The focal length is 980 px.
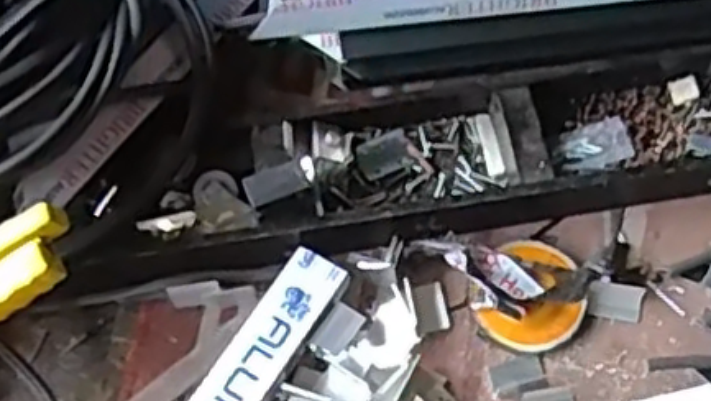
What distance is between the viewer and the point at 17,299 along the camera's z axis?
0.60 metres

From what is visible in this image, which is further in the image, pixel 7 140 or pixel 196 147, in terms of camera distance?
pixel 196 147

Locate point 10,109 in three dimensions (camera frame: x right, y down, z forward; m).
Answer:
(-0.210, -0.055, 0.620)

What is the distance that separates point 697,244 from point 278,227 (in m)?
0.29

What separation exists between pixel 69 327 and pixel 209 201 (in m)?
0.13

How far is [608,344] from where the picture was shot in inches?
25.50

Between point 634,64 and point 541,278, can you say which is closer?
point 541,278

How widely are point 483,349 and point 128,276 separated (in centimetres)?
24.9

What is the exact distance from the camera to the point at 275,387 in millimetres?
631

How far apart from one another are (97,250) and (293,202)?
0.454 ft

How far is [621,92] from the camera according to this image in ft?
2.40

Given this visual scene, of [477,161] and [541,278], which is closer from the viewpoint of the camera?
[541,278]

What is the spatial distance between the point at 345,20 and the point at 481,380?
0.27 metres

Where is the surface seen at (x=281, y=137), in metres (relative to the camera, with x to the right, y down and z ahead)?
(-0.052, -0.045, 0.705)

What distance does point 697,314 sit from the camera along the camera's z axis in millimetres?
645

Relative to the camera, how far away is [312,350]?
0.65 meters

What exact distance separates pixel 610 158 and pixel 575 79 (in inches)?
2.98

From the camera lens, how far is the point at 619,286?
2.181ft

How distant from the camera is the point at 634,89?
0.73m

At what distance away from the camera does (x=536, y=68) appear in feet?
2.39

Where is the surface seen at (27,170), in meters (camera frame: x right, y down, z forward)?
(-0.205, -0.018, 0.633)
